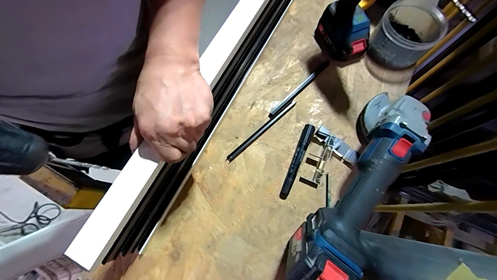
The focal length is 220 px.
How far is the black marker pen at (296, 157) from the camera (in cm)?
40.5
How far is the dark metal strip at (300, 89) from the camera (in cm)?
45.8
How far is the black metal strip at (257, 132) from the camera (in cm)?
43.4
